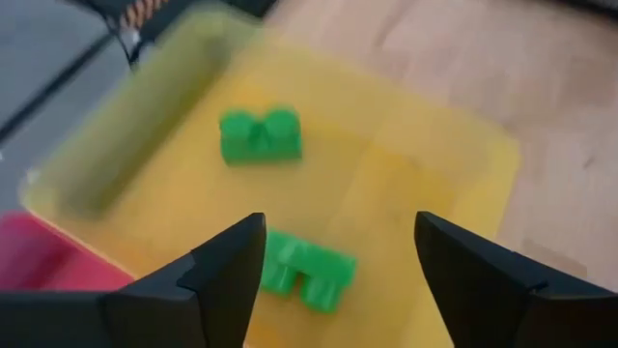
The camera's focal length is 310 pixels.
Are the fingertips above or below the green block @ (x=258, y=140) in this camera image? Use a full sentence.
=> The fingertips appear below the green block @ (x=258, y=140) in the camera image.
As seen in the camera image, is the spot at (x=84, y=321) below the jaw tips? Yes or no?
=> Yes.
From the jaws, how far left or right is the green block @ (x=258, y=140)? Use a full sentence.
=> Lining my fingers up with the green block @ (x=258, y=140) takes a sideways move of 5.0 cm to the left.
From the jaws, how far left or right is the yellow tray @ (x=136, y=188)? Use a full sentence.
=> Lining my fingers up with the yellow tray @ (x=136, y=188) takes a sideways move of 14.6 cm to the left.
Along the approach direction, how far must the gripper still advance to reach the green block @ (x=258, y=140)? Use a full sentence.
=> The forward distance from the fingertips along the gripper's pointing direction to the green block @ (x=258, y=140) is 13.2 cm.
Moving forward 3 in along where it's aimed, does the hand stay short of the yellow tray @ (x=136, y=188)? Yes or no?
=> Yes.
